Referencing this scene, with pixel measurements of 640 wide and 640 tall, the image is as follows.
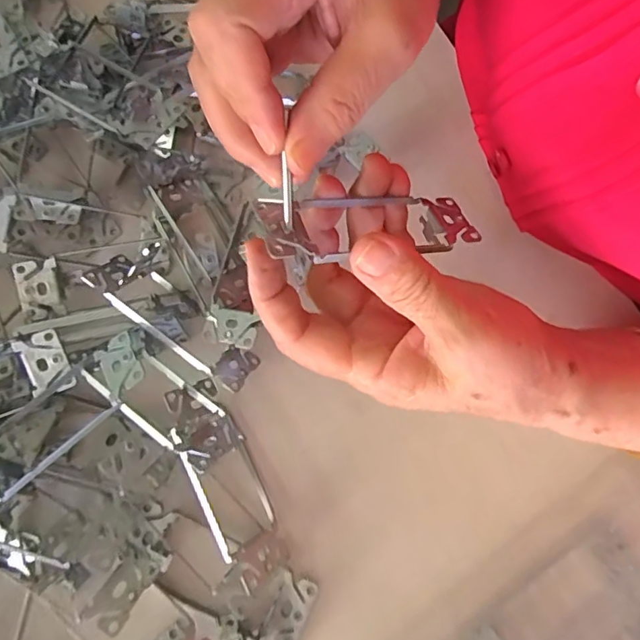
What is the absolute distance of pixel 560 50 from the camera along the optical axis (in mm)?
198

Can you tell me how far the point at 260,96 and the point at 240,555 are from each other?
0.733 feet

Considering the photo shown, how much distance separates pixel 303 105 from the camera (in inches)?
7.36

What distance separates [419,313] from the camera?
0.711 ft

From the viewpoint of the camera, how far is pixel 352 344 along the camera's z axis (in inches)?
9.37

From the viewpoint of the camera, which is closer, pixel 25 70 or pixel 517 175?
pixel 517 175

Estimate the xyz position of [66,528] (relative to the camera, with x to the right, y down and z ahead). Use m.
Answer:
(-0.130, 0.103, 0.312)

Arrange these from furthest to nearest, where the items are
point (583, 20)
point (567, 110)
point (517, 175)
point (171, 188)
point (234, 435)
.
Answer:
point (171, 188)
point (234, 435)
point (517, 175)
point (567, 110)
point (583, 20)

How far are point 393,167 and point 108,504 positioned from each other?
0.23 meters

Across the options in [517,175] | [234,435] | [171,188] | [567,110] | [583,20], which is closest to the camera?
[583,20]

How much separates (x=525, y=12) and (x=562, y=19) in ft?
0.06

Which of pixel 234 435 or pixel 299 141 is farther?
pixel 234 435

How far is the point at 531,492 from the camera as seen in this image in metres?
0.32

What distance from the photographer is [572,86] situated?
0.20 metres

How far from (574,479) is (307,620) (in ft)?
0.55

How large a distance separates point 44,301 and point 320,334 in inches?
6.78

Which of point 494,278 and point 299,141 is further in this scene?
point 494,278

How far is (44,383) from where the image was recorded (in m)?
0.30

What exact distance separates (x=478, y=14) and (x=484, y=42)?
0.54 inches

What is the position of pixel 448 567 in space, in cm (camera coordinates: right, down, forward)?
(7.4, 13.3, 31.3)

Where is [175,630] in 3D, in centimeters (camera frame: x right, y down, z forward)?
(-7.2, 15.5, 31.4)

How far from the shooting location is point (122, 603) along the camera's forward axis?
29.0 cm

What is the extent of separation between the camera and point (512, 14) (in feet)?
0.68
